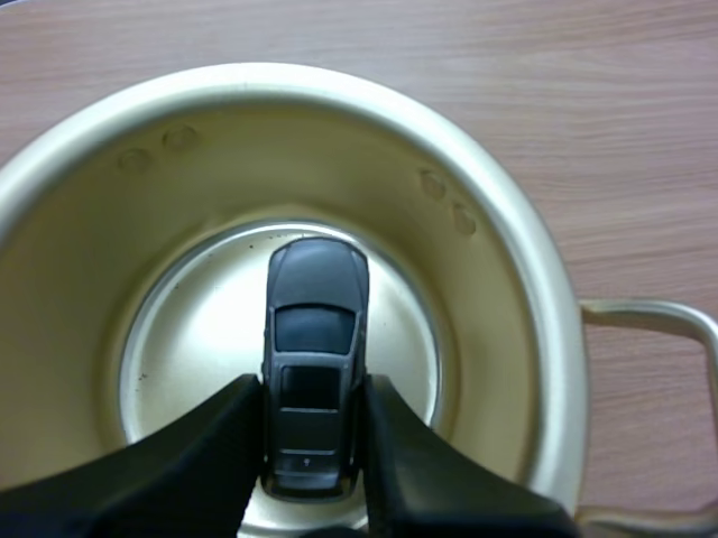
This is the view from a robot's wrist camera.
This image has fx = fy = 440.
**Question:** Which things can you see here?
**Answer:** Toy car, metal pot, gripper fingers, wooden surface

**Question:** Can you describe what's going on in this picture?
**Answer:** Two dark gripper fingers are at the sides of a dark toy car, seen from above over a gold-toned metal pot on a wood-grain surface.

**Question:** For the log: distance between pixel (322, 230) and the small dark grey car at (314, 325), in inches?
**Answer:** That's roughly 3.4 inches.

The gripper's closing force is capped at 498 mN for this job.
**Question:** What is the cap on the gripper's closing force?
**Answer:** 498 mN

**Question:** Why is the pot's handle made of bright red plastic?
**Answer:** The handle isn't red plastic; it looks like a bare metal loop.

